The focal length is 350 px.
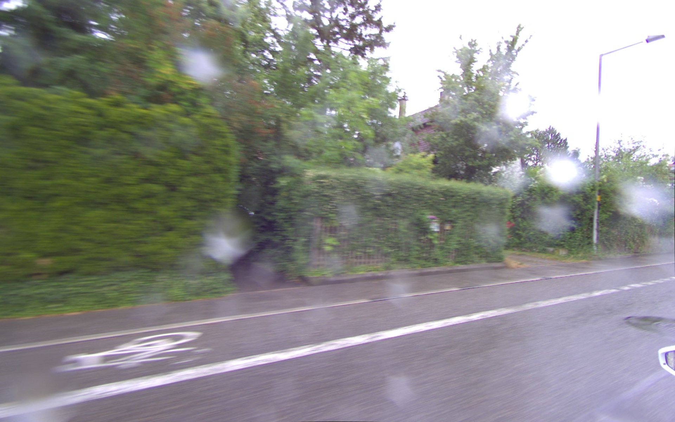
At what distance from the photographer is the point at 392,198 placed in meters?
8.33

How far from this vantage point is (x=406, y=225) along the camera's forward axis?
28.7 feet

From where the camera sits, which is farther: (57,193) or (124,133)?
(124,133)

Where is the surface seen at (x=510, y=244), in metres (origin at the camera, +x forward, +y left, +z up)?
(15.94, -7.84, -1.40)

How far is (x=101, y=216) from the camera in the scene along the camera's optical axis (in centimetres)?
533

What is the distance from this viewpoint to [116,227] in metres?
5.42

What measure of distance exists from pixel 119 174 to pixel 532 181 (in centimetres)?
1552

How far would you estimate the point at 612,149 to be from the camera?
2098 cm

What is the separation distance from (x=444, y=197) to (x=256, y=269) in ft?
17.6

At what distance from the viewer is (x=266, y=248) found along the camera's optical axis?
9.49m

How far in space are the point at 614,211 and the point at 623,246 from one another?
2.00 m

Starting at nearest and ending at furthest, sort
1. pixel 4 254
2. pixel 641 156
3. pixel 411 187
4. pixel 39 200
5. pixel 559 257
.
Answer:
pixel 4 254
pixel 39 200
pixel 411 187
pixel 559 257
pixel 641 156

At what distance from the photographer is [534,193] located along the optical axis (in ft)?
48.8

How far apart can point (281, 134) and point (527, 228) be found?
11.8 meters

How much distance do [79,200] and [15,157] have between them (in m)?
0.91

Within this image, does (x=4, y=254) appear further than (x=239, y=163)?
No

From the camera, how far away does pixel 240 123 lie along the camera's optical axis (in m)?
8.10

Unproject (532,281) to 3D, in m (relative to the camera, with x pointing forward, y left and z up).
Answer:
(8.12, -4.52, -1.54)

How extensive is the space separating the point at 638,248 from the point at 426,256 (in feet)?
44.2

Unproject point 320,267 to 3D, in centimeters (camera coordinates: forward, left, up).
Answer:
(737, 41, -111)

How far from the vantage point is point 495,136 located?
16521 mm

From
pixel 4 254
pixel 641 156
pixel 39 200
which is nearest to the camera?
pixel 4 254

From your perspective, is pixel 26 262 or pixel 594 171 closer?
pixel 26 262
